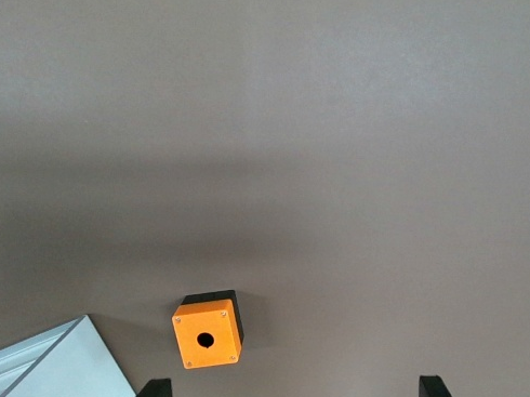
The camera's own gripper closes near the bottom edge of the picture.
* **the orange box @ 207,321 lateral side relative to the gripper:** left
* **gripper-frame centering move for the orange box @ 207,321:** left 13.5 cm / down 9.8 cm
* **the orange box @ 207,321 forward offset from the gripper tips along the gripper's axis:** 36.2 cm
